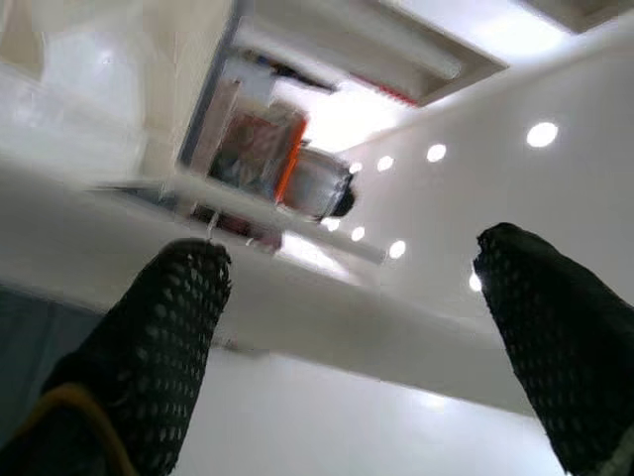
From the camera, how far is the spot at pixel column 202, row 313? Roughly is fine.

81 mm.

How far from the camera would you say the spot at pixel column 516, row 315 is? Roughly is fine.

81 mm.

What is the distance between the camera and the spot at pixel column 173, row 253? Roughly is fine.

83 mm.

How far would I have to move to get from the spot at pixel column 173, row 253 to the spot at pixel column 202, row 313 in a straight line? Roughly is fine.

14 mm.

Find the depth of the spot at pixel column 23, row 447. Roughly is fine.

61 mm.

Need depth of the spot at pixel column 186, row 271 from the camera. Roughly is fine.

78 mm.

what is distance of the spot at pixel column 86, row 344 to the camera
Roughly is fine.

66 mm.

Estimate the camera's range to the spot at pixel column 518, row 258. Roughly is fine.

81 mm.

